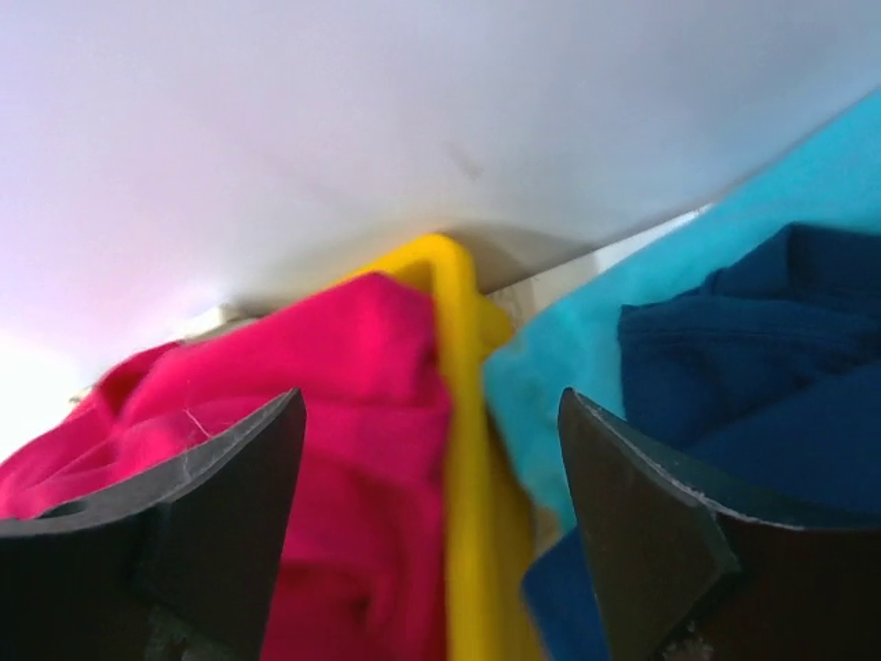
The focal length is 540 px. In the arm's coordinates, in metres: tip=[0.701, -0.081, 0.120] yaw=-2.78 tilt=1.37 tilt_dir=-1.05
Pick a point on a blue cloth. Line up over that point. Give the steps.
Blue cloth: pixel (828, 182)
Going straight down, the gripper lands at: (552, 451)
Error right in the picture ≈ 0.106 m
Error up in the picture ≈ 0.070 m
Picture right, in the arm's axes = (cos(yaw), sin(yaw)) = (cos(-2.78), sin(-2.78)) = (-0.935, -0.354)
Picture up, in the arm's axes = (-sin(yaw), cos(yaw)) = (0.354, -0.935)
Move = error right × picture right + error up × picture up = 0.106 × (-0.935, -0.354) + 0.070 × (0.354, -0.935) = (-0.074, -0.103) m
Goal = tip + move = (0.701, -0.081) + (-0.074, -0.103) = (0.627, -0.184) m
Distance to move = √((-0.074)² + (-0.103)²) = 0.127 m
Already lined up (within 0.02 m)? 0.127 ≥ 0.02, so no
